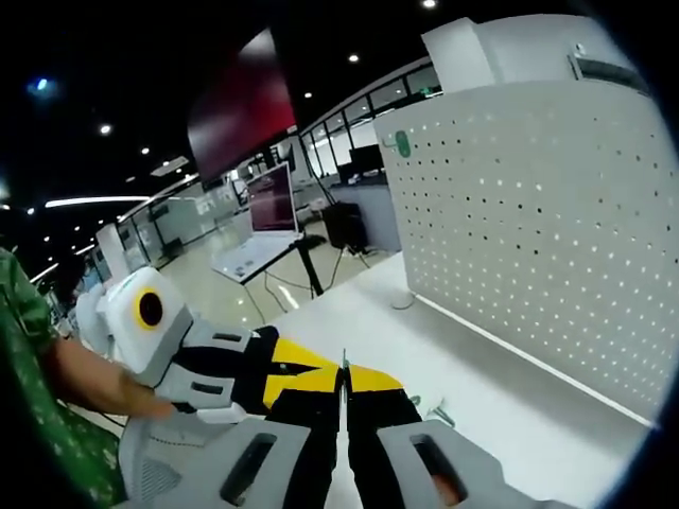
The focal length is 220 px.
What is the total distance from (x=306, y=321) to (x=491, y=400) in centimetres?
41.2

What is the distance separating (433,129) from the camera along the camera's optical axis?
24.7 cm

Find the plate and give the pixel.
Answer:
(552, 223)

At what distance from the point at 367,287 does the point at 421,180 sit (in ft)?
1.041

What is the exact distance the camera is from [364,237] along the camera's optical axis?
2679 millimetres

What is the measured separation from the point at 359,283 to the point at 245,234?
3668 millimetres

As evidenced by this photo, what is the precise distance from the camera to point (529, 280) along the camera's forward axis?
21.1 cm

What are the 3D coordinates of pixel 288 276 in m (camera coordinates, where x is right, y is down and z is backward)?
(-0.695, 0.174, -2.769)

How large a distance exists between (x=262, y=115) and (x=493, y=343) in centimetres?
72.1

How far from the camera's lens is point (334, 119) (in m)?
4.534

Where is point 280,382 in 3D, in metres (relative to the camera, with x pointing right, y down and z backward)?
(-0.038, 0.073, -0.119)

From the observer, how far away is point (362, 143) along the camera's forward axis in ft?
14.676

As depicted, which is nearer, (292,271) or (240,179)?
(292,271)

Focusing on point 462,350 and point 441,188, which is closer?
point 441,188

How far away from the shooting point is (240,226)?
3.687m

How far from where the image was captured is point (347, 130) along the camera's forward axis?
444.3 centimetres

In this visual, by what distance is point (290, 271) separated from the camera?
285.0 centimetres

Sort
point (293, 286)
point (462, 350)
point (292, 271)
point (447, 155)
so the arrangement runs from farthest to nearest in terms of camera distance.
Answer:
point (292, 271) → point (293, 286) → point (462, 350) → point (447, 155)
